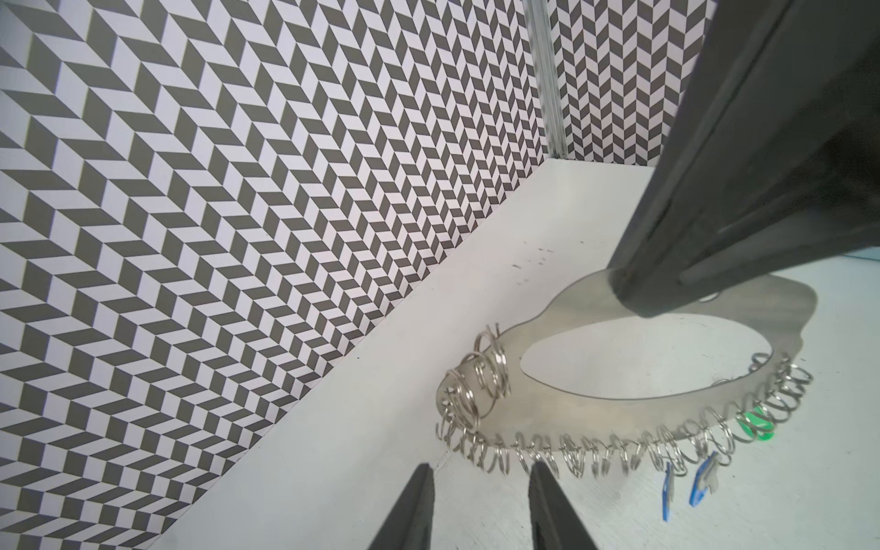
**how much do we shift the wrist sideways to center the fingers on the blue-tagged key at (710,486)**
right by 8.1 in

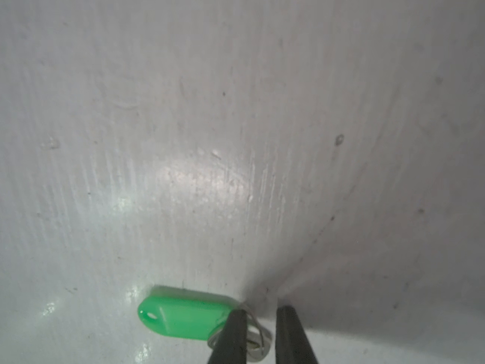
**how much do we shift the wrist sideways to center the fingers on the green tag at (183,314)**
left by 1.0 in

